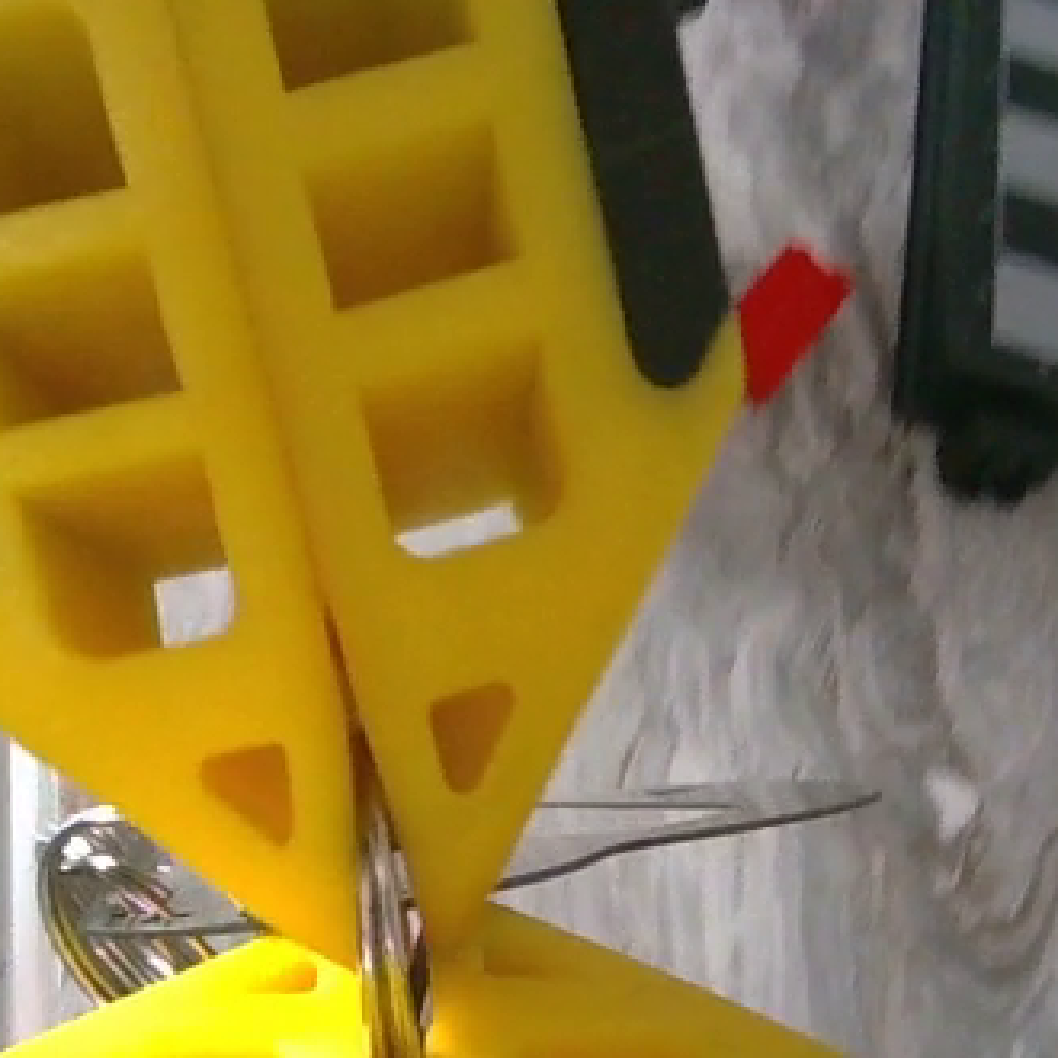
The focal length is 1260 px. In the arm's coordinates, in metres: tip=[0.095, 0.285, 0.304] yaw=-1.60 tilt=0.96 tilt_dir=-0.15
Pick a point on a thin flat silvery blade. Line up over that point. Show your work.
Thin flat silvery blade: pixel (703, 828)
Spot straight below the gripper: (399, 969)
Error right in the image ≈ 0.146 m
Error up in the image ≈ 0.086 m
Image right, in the arm's axes = (cos(yaw), sin(yaw)) = (cos(-1.60), sin(-1.60)) = (-0.029, -1.000)
Image up, in the arm's axes = (-sin(yaw), cos(yaw)) = (1.000, -0.029)
Move = error right × image right + error up × image up = 0.146 × (-0.029, -1.000) + 0.086 × (1.000, -0.029) = (0.082, -0.148) m
Goal = tip + move = (0.095, 0.285) + (0.082, -0.148) = (0.177, 0.137) m
Distance to move = √(0.082² + (-0.148)²) = 0.169 m
Lined up to begin with (within 0.02 m)? 0.169 ≥ 0.02, so no
